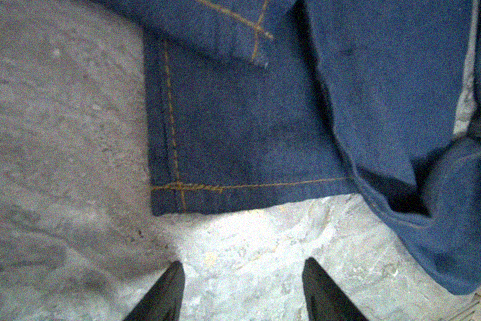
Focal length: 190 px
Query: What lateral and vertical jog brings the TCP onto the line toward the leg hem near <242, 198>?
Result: 0.1 cm to the right / 2.4 cm up
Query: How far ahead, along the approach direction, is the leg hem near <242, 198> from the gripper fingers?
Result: 2.4 cm
